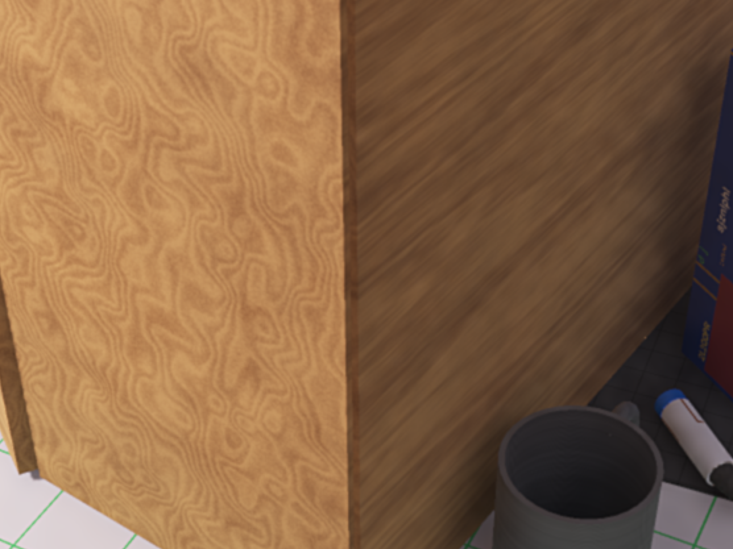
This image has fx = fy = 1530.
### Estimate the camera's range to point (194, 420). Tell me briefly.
I'd say 71.8 cm.

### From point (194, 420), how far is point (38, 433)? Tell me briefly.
~14.0 cm

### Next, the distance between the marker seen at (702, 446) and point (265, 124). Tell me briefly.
roughly 37.4 cm

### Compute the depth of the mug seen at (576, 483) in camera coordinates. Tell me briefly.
Looks like 80.0 cm.

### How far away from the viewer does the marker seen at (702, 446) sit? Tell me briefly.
Roughly 83.7 cm from the viewpoint.

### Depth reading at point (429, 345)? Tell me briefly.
Depth: 67.7 cm.

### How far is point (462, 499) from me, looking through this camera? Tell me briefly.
Depth: 78.0 cm.

